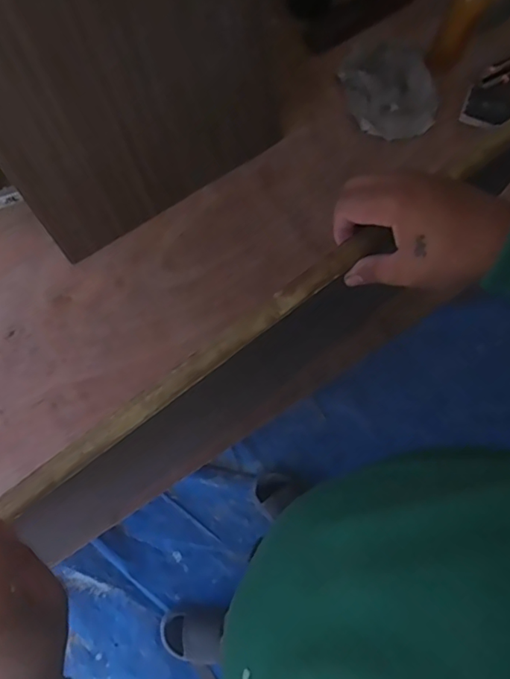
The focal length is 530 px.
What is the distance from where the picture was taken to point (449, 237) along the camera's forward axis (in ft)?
1.198

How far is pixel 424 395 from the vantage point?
4.430 ft

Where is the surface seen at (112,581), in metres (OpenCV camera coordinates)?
(-0.345, 0.590, 1.247)

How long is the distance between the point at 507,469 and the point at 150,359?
22.23 inches

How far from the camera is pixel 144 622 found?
4.046 feet

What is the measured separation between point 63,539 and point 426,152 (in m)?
0.776

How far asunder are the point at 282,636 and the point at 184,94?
2.043ft

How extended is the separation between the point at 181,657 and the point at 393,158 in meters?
1.134

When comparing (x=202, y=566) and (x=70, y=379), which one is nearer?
(x=70, y=379)

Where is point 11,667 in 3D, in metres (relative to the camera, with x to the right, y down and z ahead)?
(-0.142, 0.192, 0.296)

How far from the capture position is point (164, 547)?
1.276 m

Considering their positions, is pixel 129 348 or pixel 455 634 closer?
pixel 455 634

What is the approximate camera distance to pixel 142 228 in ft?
2.626

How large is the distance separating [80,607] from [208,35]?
3.977ft

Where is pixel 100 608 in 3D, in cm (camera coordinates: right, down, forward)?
(-37.2, 64.8, 122.9)

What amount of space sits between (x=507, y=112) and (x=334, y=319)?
42.7 centimetres

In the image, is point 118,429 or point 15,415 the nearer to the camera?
point 118,429

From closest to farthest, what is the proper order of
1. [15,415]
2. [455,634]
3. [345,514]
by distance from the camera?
[455,634] → [345,514] → [15,415]

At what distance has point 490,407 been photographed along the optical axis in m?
1.366

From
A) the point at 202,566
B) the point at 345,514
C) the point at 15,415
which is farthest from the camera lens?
the point at 202,566

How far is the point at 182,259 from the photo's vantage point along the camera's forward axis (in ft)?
2.603

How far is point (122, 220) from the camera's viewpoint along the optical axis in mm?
774

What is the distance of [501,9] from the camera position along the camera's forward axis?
2.741 ft
